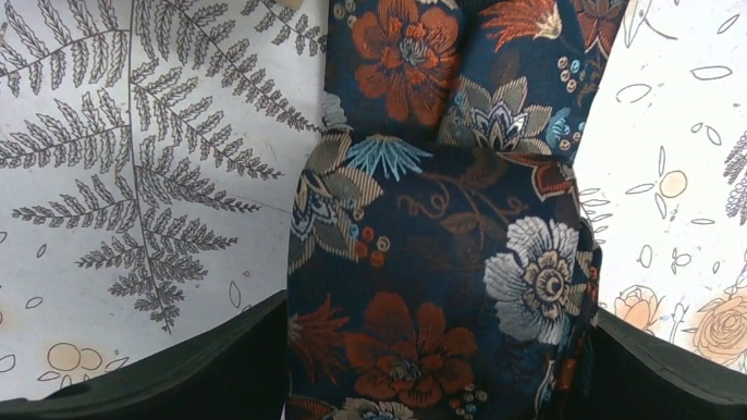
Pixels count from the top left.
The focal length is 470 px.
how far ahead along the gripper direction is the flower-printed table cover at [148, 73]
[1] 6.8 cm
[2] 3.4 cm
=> [2]
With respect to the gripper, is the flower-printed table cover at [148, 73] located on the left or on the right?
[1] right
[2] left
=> [2]
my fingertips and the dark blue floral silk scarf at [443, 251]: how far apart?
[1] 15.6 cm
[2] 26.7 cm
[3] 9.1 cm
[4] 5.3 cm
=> [4]
